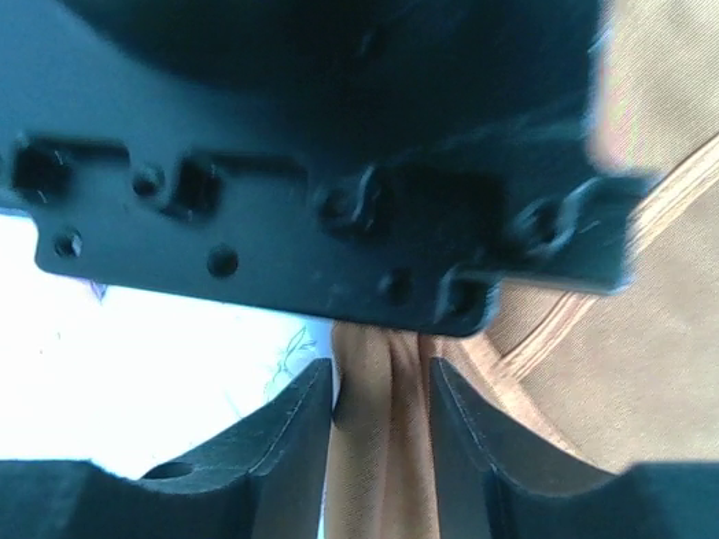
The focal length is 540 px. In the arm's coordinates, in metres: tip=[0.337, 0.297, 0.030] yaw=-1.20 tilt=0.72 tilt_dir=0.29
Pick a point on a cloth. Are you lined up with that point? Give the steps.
Cloth: pixel (696, 364)
Going straight down, the gripper lands at: (377, 360)
Gap right in the image ≈ 0.102 m
Gap up in the image ≈ -0.004 m
Image right, in the arm's axes = (cos(yaw), sin(yaw)) = (cos(-1.20), sin(-1.20)) = (0.362, -0.932)
Image up, in the arm's axes = (-sin(yaw), cos(yaw)) = (0.932, 0.362)
Move = gap right · image right + gap up · image up = 0.102 · (0.362, -0.932) + (-0.004) · (0.932, 0.362) = (0.033, -0.097) m
Target = tip + move = (0.337, 0.297) + (0.033, -0.097) = (0.370, 0.200) m
Distance to move = √(0.033² + (-0.097)²) = 0.102 m
Lined up (within 0.02 m)? 0.102 ≥ 0.02, so no
